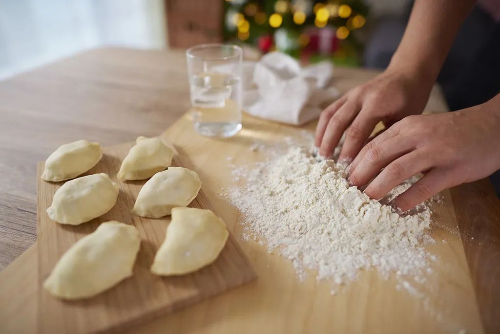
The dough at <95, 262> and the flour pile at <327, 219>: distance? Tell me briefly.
About 22.7 cm apart.
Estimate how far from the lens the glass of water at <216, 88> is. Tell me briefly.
62.4 cm from the camera.
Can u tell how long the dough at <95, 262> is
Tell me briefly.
It measures roughly 9.3 cm.
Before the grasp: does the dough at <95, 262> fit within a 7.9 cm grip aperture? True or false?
True.
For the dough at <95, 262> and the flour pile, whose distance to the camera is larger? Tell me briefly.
The flour pile.
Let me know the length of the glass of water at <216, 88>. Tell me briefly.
It comes to about 12.8 cm.
